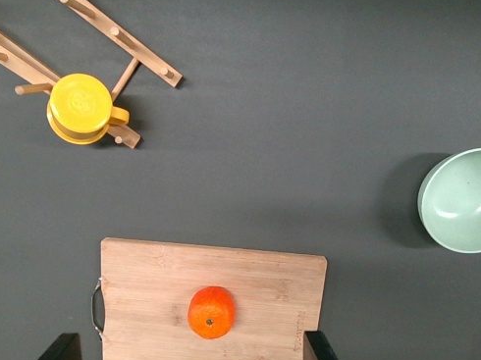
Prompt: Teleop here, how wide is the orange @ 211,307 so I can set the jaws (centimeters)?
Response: Looks like 6.5 cm.

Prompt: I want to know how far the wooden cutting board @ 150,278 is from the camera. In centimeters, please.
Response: Roughly 56.9 cm.

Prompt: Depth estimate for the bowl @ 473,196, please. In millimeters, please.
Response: Estimated at 507 mm.

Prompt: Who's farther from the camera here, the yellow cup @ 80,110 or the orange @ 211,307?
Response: Probably the orange.

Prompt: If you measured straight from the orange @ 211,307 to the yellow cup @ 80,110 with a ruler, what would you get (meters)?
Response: The distance is about 0.297 m.

